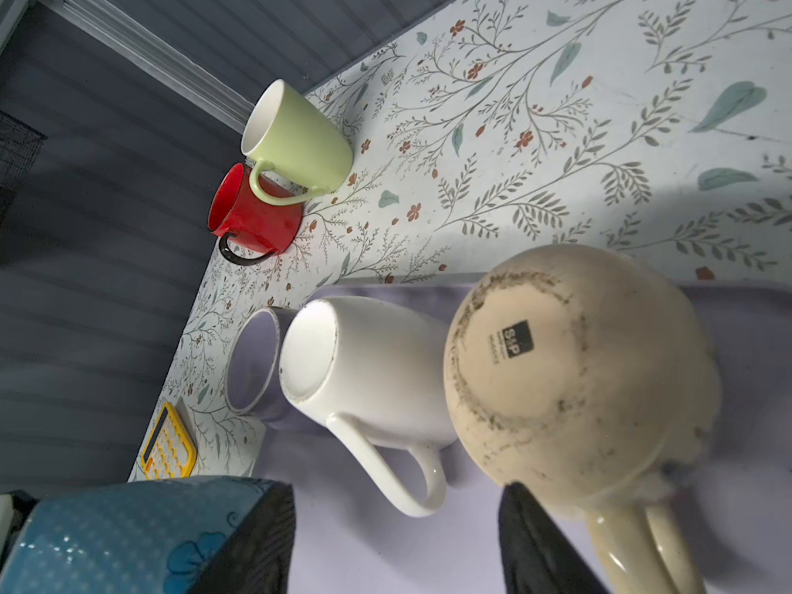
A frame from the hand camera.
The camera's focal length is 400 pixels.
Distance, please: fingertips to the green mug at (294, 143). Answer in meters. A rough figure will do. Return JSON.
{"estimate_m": 0.37}
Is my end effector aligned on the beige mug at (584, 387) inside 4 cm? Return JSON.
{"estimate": false}
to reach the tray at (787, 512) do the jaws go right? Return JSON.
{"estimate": true}
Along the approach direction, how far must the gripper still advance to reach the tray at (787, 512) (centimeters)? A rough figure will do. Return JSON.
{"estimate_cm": 3}
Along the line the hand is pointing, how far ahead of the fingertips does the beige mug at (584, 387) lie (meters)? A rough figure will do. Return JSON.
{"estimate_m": 0.03}
